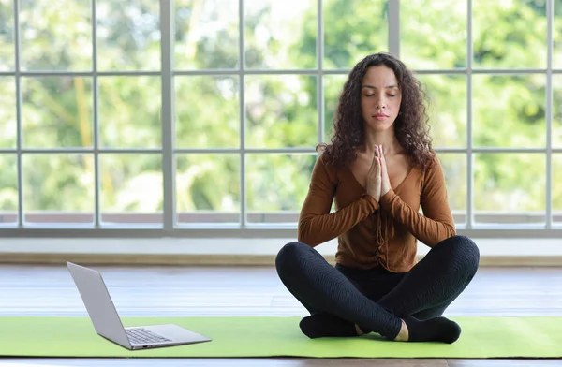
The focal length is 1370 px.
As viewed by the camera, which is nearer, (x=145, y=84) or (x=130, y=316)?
(x=130, y=316)

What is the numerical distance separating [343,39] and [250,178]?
5.34 ft

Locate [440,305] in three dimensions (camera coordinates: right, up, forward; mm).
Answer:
(558, -427, 4778)

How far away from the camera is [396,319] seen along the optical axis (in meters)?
4.61

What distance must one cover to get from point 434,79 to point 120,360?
9.65m

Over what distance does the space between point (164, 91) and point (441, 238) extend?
3.76 meters

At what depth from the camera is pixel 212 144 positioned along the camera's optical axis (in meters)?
13.6

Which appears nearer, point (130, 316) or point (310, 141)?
point (130, 316)

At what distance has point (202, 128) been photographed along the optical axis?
44.6ft

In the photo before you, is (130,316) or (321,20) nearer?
(130,316)

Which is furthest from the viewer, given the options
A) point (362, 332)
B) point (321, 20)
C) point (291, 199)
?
point (291, 199)

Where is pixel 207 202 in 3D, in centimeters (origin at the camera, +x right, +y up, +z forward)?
(-74, -19, 1373)

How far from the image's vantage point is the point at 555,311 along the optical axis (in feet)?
18.8

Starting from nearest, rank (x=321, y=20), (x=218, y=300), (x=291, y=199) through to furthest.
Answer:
1. (x=218, y=300)
2. (x=321, y=20)
3. (x=291, y=199)

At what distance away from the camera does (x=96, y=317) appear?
15.6 ft

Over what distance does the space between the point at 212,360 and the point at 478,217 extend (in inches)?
379

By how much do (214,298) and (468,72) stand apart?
244 centimetres

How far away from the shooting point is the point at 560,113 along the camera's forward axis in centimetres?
1518

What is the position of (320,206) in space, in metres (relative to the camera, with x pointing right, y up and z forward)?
(0.14, -0.08, 4.91)

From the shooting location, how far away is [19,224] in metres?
8.43

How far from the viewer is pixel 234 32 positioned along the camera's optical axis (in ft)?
46.4

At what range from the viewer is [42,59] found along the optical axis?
1342cm

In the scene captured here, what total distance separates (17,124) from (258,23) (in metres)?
5.31
